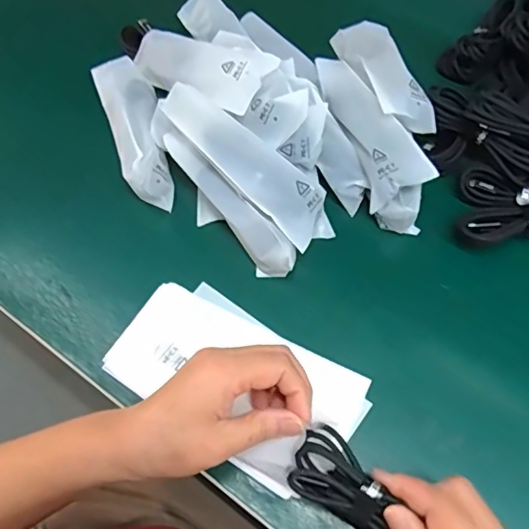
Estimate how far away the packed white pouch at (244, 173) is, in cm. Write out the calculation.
Edges: (173, 86), (314, 225)
Real span ~ 15.4 cm
Span in the image = sqrt((314 - 173)**2 + (225 - 86)**2) = 198 px
Focal length ~ 530 px
Depth = focal length * real span / span in the image = 530 * 15.4 / 198 = 41.2 cm
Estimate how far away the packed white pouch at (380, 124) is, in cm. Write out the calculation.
Edges: (316, 58), (427, 182)
Real span ~ 13.7 cm
Span in the image = sqrt((427 - 316)**2 + (182 - 58)**2) = 166 px
Depth = focal length * real span / span in the image = 530 * 13.7 / 166 = 43.7 cm
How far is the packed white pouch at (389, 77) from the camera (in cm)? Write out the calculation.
Edges: (355, 24), (421, 134)
Real span ~ 11.6 cm
Span in the image = sqrt((421 - 355)**2 + (134 - 24)**2) = 128 px
Depth = focal length * real span / span in the image = 530 * 11.6 / 128 = 48.0 cm
